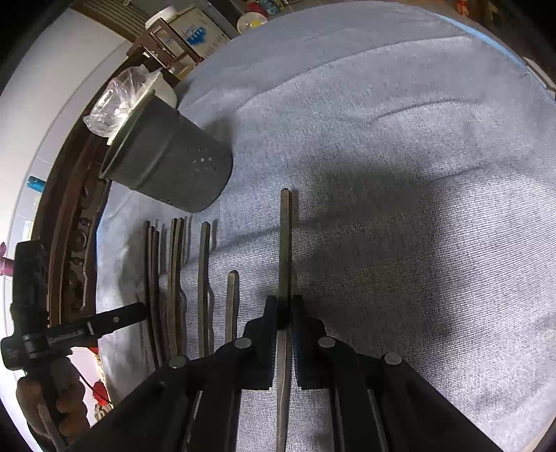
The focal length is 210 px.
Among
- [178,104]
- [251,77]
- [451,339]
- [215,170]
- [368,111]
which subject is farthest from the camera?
[178,104]

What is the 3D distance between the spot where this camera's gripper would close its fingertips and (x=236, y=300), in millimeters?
41

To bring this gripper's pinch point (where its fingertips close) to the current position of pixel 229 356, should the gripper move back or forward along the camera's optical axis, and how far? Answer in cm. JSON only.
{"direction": "back", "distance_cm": 6.0}

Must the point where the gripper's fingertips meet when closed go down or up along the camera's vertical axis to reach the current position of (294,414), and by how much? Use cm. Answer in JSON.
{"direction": "down", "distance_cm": 8.0}

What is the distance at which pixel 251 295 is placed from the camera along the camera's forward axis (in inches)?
5.82

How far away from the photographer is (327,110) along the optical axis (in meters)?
0.155

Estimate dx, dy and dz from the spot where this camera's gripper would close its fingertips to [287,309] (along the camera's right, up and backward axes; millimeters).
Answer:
(2, -5, 1)

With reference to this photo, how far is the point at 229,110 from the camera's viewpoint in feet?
0.728

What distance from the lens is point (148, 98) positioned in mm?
109

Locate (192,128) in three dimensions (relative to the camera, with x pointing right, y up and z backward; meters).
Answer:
(-0.076, 0.098, -0.151)

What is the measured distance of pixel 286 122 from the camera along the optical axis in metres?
0.172

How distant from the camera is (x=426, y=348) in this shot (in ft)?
0.289

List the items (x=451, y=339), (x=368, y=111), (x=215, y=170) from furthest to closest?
(x=215, y=170) > (x=368, y=111) > (x=451, y=339)

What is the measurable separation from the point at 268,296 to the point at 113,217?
0.421 metres

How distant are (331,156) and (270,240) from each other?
7.5cm

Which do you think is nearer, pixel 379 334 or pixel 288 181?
pixel 379 334

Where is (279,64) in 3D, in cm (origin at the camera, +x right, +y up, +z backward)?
(-0.3, 23.5, -20.7)

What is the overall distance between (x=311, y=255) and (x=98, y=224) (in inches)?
22.37

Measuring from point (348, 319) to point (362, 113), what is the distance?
15.2cm

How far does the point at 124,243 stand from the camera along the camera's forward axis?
27.9 centimetres

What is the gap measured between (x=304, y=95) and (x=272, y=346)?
0.689ft

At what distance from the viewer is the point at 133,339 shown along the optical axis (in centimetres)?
21.8

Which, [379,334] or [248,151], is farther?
[248,151]

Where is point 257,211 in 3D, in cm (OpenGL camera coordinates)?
(-1.9, 2.5, -16.3)

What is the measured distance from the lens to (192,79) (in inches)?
13.69

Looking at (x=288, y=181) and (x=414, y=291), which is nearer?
(x=414, y=291)

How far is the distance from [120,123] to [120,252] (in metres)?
0.229
